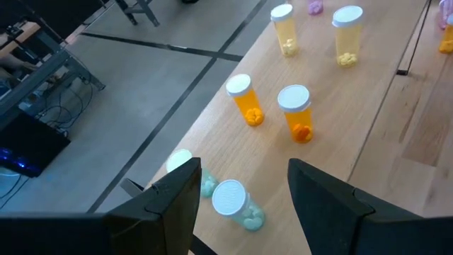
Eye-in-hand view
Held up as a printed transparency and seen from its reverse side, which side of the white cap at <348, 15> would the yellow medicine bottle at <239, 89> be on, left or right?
right
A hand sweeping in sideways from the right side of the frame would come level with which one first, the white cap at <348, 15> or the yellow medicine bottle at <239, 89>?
the white cap
